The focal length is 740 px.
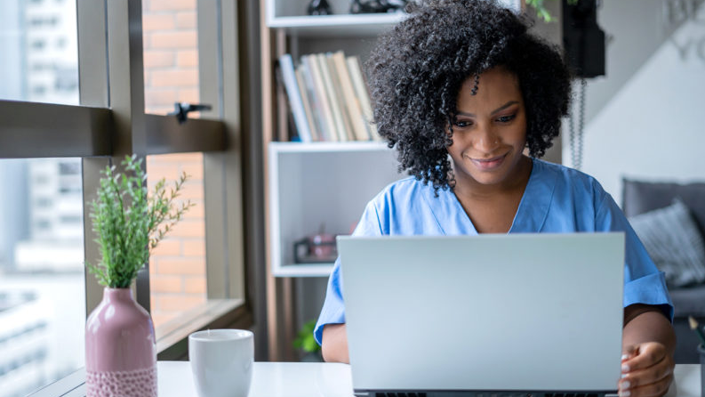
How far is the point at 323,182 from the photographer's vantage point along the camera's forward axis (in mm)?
2812

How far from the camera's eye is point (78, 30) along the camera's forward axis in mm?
1643

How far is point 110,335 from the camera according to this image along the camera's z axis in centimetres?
96

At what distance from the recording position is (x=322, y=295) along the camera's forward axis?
2869mm

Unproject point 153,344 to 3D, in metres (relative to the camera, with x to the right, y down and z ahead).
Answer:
(-0.27, 0.20, 1.01)

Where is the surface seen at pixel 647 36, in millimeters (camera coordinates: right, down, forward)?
(1582, -870, 3967)

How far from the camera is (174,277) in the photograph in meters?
2.23

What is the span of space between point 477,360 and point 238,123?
163 cm

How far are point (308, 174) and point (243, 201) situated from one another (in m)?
0.38

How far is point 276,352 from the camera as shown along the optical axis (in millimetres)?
2557

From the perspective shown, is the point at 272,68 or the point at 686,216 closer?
the point at 272,68

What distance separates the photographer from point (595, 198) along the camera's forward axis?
4.85 ft

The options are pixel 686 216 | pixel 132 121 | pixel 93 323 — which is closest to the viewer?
pixel 93 323

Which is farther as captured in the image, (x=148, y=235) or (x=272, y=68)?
(x=272, y=68)

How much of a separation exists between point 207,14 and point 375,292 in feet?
5.43

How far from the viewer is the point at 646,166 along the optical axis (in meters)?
4.00

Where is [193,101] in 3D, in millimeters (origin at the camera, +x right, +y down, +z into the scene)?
(-501, -304, 2347)

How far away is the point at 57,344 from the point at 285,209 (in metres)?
1.10

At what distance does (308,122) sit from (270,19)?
36 cm

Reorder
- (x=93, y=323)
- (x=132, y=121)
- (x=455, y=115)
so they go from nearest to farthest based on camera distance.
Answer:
(x=93, y=323) < (x=455, y=115) < (x=132, y=121)

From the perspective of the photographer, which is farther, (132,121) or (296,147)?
(296,147)

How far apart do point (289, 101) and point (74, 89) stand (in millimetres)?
995

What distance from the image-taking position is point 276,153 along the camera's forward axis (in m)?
2.45
